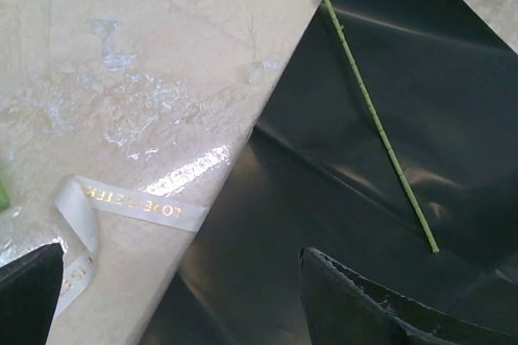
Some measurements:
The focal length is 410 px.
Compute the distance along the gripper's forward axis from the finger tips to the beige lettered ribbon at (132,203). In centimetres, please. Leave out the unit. 15.7
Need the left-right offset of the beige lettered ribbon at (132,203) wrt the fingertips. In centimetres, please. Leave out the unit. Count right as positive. -5.4
